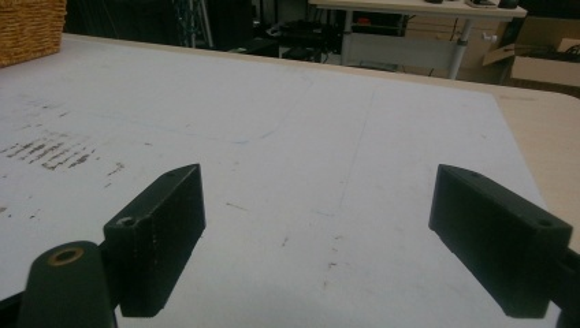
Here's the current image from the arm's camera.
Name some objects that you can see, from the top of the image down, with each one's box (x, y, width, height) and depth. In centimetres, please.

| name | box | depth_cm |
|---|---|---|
| white desk | [309, 0, 218, 79] | 159.3 |
| cardboard box | [483, 18, 97, 80] | 178.3 |
| white desk | [0, 36, 580, 292] | 20.2 |

